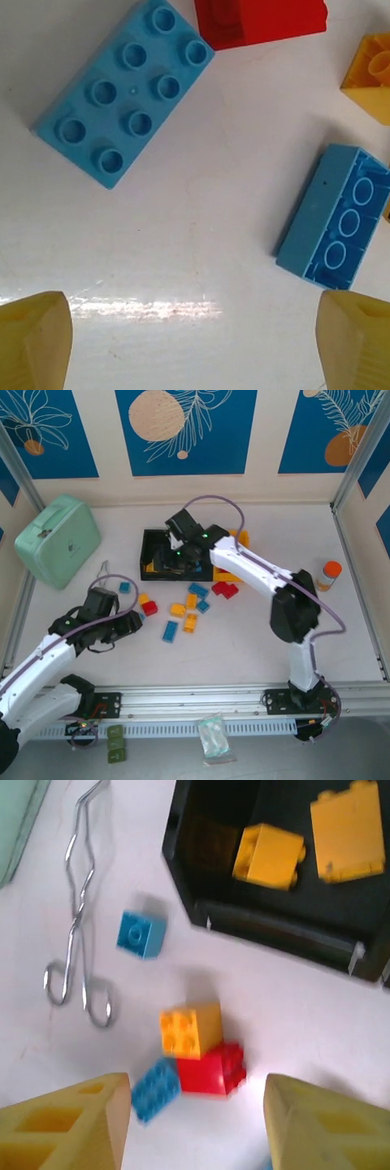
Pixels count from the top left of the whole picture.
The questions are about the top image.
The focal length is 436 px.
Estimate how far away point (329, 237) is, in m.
0.202
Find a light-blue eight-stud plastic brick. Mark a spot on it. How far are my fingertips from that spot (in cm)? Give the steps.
Where the fingertips would meet: at (193, 313), depth ≈ 9.4 cm
Light-blue eight-stud plastic brick: at (125, 89), depth ≈ 14.6 cm
Ahead = object depth - fingertip depth = 14.6 - 9.4 = 5.2 cm
Right of the fingertips ≈ -2.2 cm
Down from the fingertips ≈ -5.6 cm
Straight-line distance = √(ahead² + right² + down²) = √(5.2² + (-2.2)² + (-5.6)²) = 8.0 cm
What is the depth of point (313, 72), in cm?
20.6
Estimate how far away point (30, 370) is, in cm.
7.4
